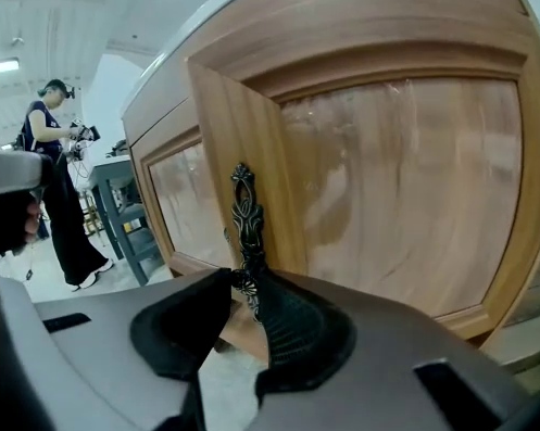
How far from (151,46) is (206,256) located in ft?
24.52

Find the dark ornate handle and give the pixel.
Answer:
(246, 223)

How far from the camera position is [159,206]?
27.6cm

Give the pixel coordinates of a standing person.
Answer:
(59, 185)

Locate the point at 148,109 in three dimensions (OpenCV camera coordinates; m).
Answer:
(-0.184, -0.158, 0.176)

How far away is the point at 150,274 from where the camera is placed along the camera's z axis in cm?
89.9

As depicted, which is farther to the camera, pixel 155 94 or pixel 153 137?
pixel 153 137

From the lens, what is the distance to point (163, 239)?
30.3cm

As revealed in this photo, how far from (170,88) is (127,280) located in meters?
1.23

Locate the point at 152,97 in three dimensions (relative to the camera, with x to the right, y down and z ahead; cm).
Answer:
(-16.7, -16.7, 16.2)

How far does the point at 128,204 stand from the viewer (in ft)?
3.26

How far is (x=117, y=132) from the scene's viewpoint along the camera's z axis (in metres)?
1.98

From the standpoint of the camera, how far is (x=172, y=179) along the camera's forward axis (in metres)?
0.22

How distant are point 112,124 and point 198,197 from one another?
3.48 m

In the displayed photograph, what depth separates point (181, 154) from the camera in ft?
0.63

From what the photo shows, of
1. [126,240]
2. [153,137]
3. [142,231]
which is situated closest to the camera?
[153,137]

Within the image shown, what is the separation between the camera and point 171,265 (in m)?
0.33

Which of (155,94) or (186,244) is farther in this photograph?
(186,244)

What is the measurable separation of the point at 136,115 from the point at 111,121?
3.35 metres

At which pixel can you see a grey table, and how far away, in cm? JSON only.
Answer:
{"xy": [105, 198], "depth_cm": 60.4}
